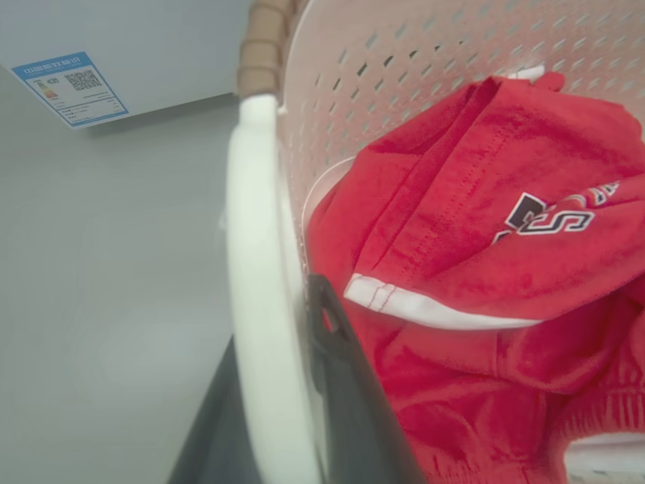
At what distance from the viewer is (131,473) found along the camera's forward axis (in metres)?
0.364

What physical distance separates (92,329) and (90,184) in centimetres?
17.3

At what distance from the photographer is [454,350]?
170 mm

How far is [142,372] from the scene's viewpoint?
0.385 metres

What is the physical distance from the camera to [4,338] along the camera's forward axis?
0.373 metres

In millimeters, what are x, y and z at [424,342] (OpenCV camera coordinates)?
(48, 47, 172)

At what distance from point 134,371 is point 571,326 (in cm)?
40.1

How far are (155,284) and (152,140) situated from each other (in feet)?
0.583

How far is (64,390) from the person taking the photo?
37.0cm

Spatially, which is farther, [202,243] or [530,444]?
[202,243]

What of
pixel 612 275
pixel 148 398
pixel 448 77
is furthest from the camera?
pixel 148 398

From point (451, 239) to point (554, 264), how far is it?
0.044 m

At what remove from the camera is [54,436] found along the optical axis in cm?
35.9

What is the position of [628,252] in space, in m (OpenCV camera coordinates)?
(0.130, 0.004, 0.158)

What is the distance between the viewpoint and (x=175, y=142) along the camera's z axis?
0.447 meters

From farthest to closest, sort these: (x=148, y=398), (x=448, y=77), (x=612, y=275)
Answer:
(x=148, y=398)
(x=448, y=77)
(x=612, y=275)

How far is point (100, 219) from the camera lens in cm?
41.6

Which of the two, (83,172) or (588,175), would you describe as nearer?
(588,175)

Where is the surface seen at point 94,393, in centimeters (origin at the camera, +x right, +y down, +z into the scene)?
(-25.0, 16.6, 37.4)

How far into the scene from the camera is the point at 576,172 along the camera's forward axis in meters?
0.183

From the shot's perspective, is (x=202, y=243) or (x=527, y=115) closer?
(x=527, y=115)

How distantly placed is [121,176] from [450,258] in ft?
1.324
